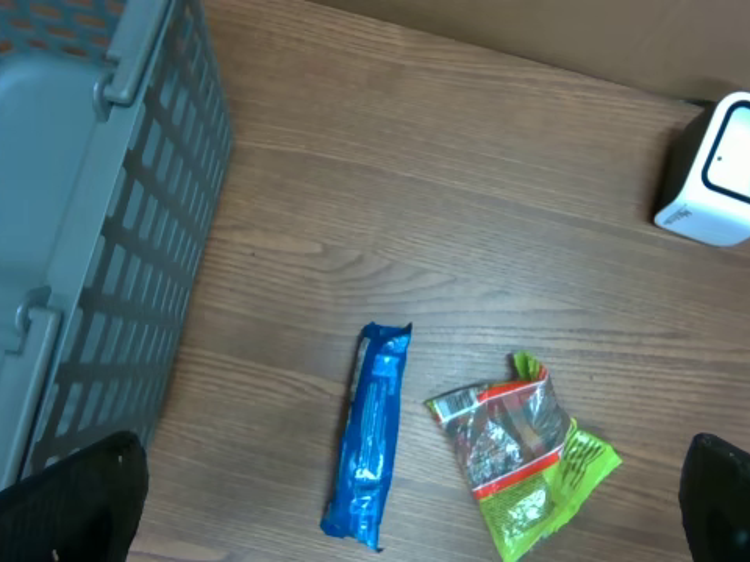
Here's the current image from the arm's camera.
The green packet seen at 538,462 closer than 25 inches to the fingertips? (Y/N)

Y.

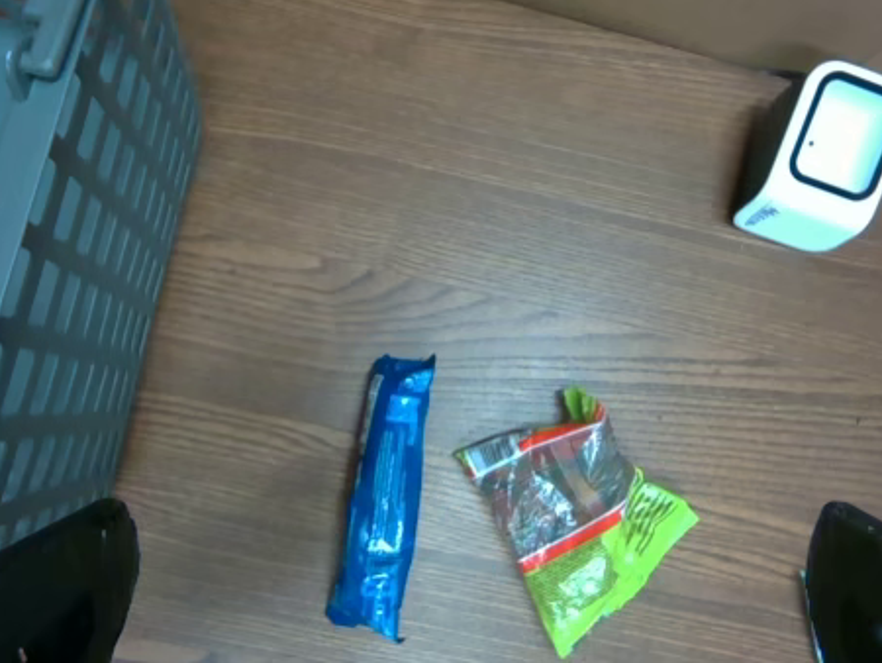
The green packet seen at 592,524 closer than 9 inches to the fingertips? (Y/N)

N.

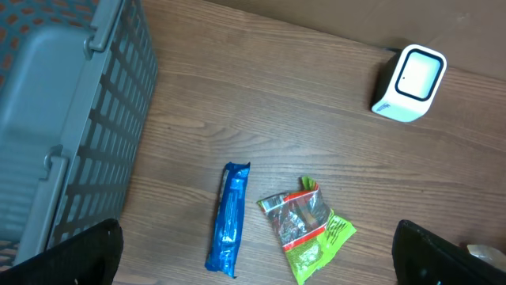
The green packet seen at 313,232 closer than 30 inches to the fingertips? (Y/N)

Y.

